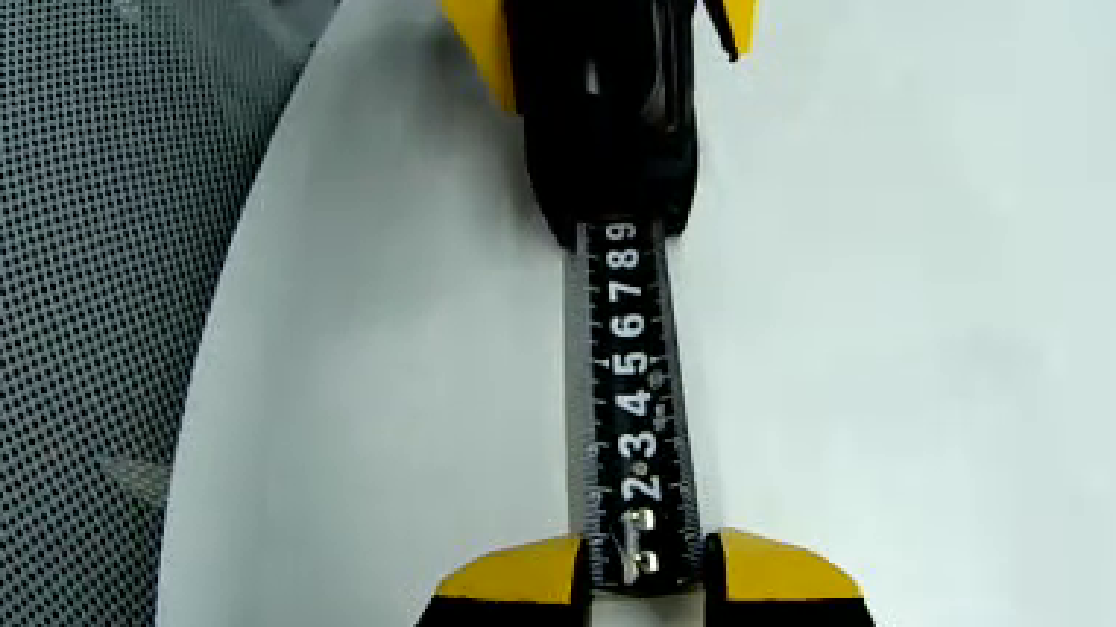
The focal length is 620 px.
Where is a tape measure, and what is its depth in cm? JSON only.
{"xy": [637, 508], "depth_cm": 11.7}
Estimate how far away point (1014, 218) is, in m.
0.176
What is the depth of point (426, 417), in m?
0.145
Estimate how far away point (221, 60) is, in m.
0.225
